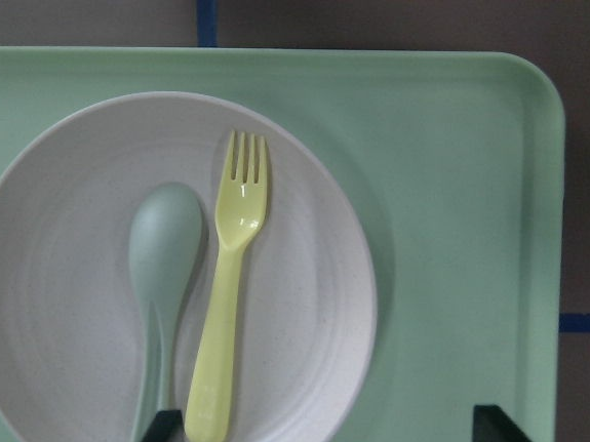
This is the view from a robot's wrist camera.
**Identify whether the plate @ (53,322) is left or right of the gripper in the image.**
left

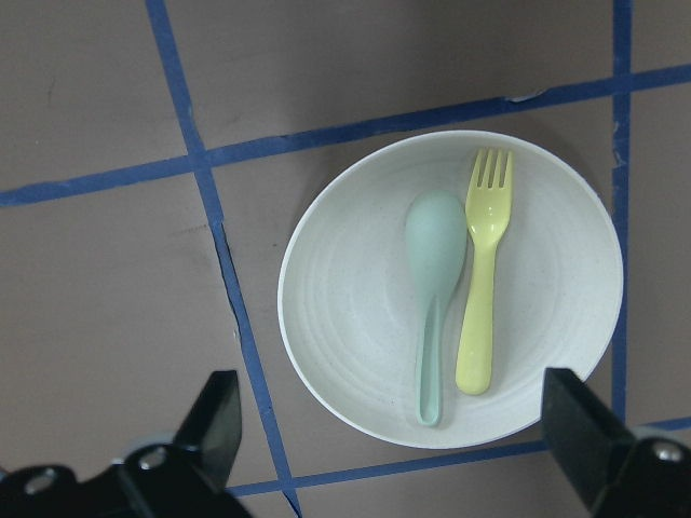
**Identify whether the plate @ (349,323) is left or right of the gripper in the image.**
left

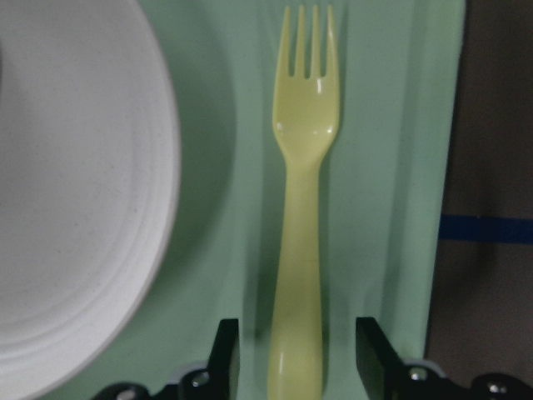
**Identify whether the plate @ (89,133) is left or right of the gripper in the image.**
left

